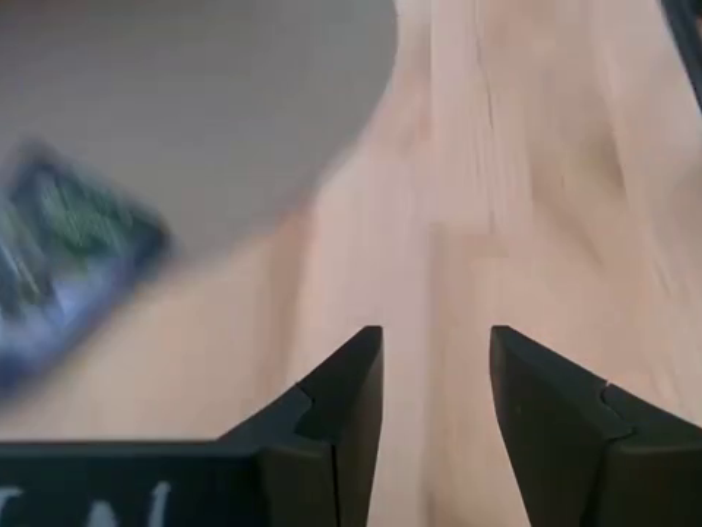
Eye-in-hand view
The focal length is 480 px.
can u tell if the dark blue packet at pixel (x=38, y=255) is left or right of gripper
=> Left.
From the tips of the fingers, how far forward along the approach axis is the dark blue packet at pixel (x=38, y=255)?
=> ~50 mm.
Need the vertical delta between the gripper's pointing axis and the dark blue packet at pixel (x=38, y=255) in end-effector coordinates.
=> Up 6 mm.
